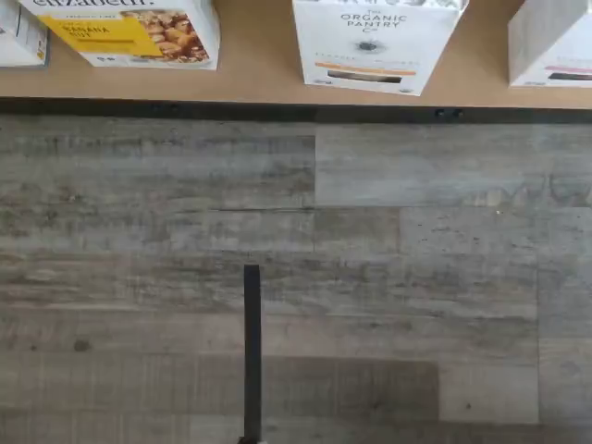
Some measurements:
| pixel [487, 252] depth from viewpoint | 62.5 centimeters |
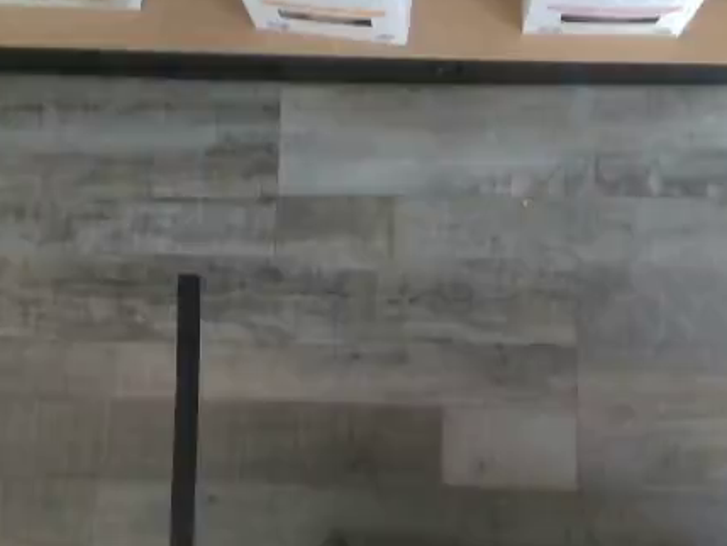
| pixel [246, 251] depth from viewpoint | 84.6 centimeters |
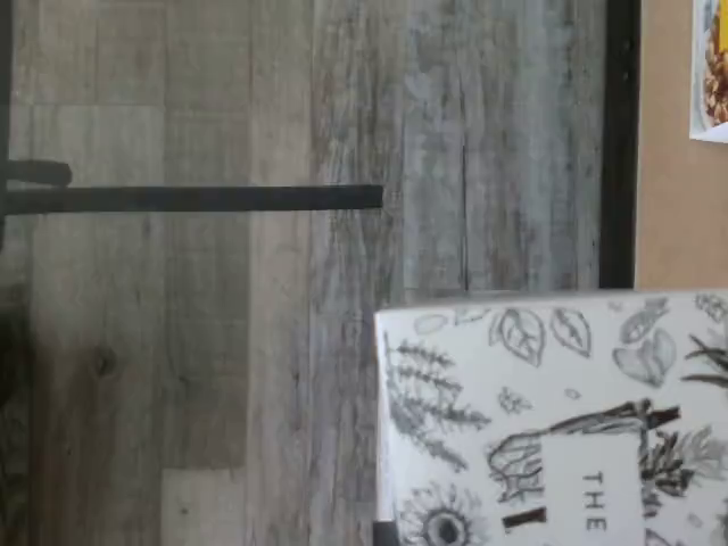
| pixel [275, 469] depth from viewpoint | 52.6 centimeters |
